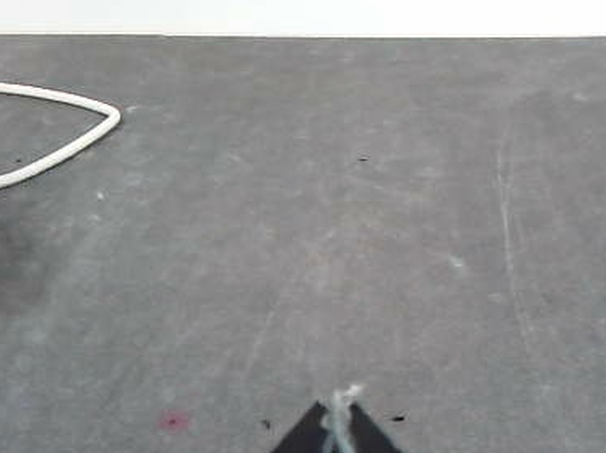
<question>Find the distance between the spot at pixel (525,284) and the camera. Measure in m.</question>
<answer>0.368</answer>
<question>Tell me the distance from the viewpoint to the spot at pixel (351,20). Measure in m.</question>
<answer>0.734</answer>
<question>Estimate how far the spot at pixel (525,284) lies from the spot at pixel (590,377) in the physical scene. Measure in m.</question>
<answer>0.071</answer>
<question>Distance of the spot at pixel (590,377) from the lens, in m?</question>
<answer>0.307</answer>
<question>How far does the spot at pixel (225,249) lie from the point of view of this shot, in m?</question>
<answer>0.398</answer>
